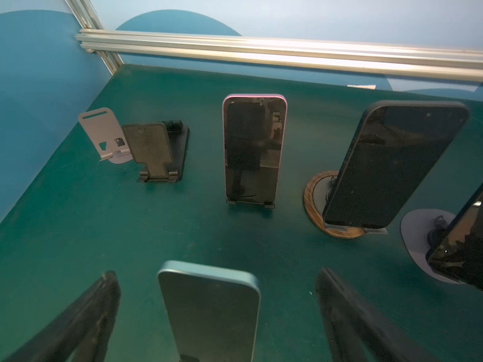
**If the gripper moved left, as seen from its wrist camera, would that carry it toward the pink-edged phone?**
No

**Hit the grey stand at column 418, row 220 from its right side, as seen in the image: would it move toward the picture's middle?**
Yes

